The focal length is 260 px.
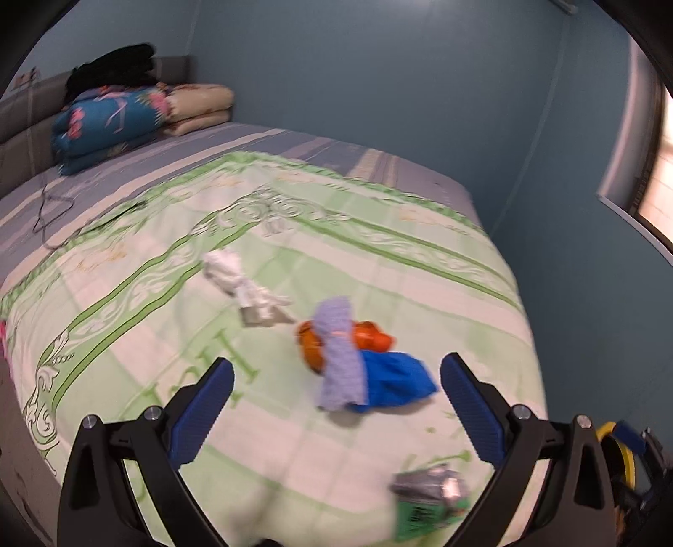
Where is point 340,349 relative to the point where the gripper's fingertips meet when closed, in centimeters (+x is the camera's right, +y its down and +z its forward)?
(0.4, 2.6, 11.1)

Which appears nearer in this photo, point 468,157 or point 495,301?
point 495,301

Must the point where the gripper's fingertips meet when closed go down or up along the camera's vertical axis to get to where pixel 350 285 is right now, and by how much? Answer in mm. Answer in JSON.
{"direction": "up", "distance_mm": 35}

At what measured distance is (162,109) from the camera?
35.08 inches

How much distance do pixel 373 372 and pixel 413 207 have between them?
0.558 metres

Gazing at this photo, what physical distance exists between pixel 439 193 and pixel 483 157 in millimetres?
655

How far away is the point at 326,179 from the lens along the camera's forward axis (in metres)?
0.717

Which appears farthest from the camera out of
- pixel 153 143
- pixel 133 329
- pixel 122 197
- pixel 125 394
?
pixel 153 143

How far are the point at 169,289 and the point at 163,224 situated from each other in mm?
197

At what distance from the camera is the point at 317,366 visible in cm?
27.5

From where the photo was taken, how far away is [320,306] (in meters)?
0.286

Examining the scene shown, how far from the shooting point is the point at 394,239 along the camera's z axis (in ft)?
1.738

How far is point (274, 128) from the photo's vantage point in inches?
61.37

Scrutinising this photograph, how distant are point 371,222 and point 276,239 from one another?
225 millimetres

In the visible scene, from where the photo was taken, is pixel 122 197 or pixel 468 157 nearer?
pixel 122 197

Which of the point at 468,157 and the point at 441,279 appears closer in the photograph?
the point at 441,279

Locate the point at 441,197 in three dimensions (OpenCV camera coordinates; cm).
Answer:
(44.2, -37.4, 97.8)

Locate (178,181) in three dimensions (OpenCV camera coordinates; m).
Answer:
(-0.431, -0.286, 0.569)

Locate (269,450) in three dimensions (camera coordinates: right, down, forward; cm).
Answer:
(-6.2, 15.3, 20.1)

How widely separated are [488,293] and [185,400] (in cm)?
50.9

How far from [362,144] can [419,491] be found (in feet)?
5.645

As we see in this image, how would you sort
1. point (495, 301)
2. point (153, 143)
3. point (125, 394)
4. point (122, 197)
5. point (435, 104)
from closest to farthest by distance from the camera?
point (125, 394) → point (495, 301) → point (122, 197) → point (153, 143) → point (435, 104)

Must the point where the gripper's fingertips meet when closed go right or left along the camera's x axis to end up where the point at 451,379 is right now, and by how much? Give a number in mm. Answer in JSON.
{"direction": "right", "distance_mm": 50}

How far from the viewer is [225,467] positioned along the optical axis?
177 millimetres

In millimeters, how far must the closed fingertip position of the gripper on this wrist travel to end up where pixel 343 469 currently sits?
153

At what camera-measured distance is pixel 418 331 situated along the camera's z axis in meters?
0.360

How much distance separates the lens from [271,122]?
1.538 m
